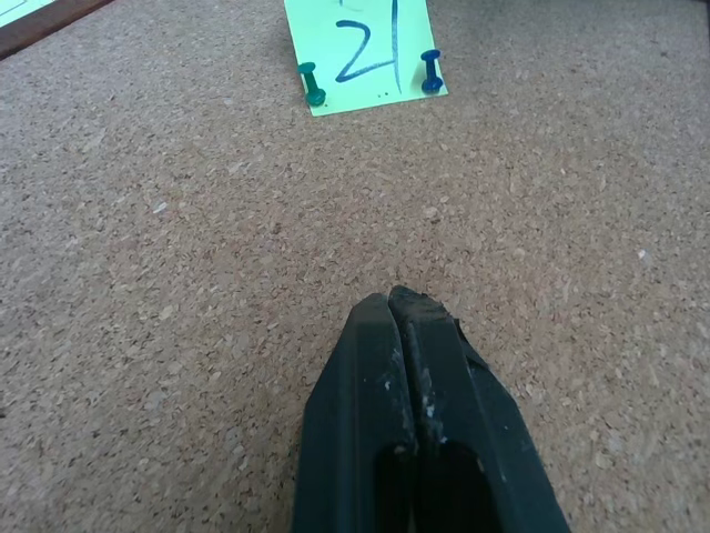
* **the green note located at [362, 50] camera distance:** 6.9 inches
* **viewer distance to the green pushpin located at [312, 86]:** 6.0 inches
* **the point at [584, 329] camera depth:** 4.1 inches
